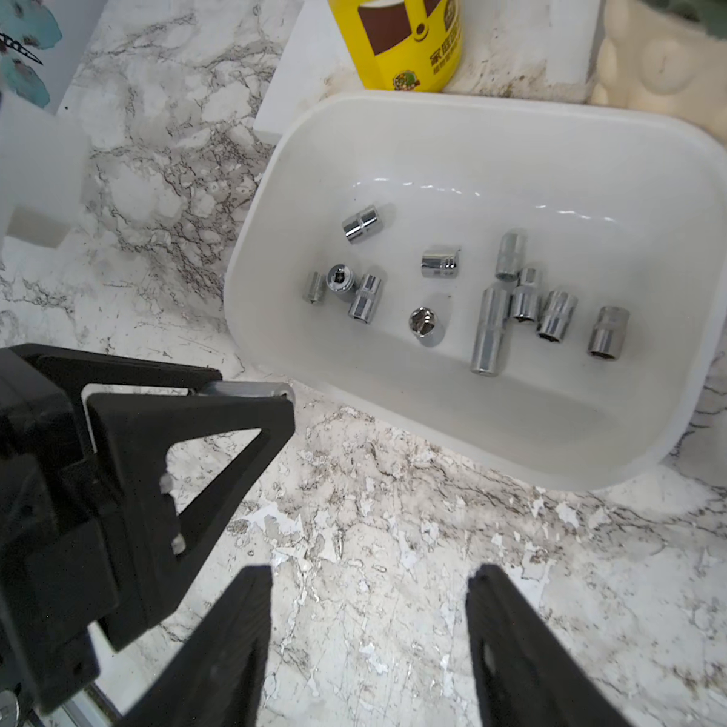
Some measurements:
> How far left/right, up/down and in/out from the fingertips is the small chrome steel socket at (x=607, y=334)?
The small chrome steel socket at (x=607, y=334) is 131 mm to the right, 3 mm up and 138 mm forward.
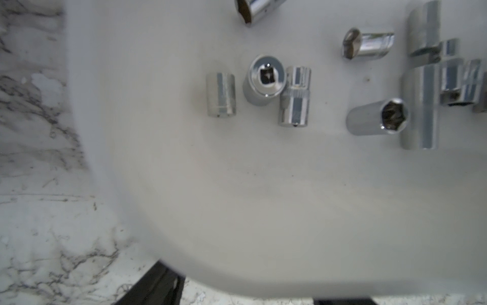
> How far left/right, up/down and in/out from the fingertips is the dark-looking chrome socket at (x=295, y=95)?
The dark-looking chrome socket at (x=295, y=95) is 27 mm to the right, 73 mm up and 34 mm forward.
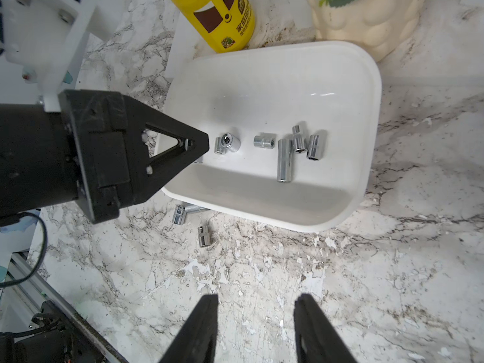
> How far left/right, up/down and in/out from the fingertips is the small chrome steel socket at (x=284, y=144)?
The small chrome steel socket at (x=284, y=144) is 40 mm to the right, 11 mm up and 191 mm forward.
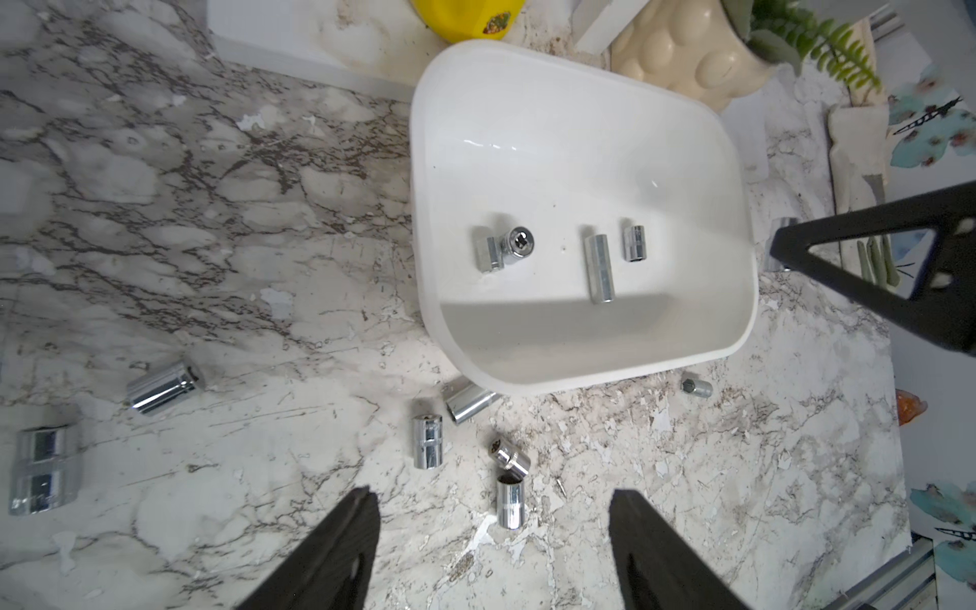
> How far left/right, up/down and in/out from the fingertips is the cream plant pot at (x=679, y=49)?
The cream plant pot is 122 mm to the right, 130 mm up and 209 mm forward.
